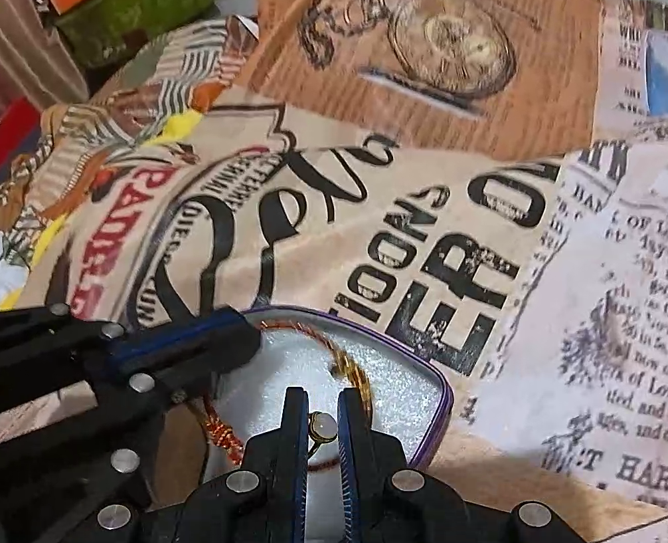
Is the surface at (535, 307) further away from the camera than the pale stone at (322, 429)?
Yes.
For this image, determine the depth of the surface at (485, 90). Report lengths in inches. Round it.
Approximately 13 in.
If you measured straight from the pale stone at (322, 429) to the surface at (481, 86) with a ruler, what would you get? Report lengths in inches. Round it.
Approximately 13 in.
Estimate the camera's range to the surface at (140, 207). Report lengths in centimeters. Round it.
Approximately 23 cm.
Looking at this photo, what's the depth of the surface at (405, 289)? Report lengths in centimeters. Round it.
Approximately 18 cm.
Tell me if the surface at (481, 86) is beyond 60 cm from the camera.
No.
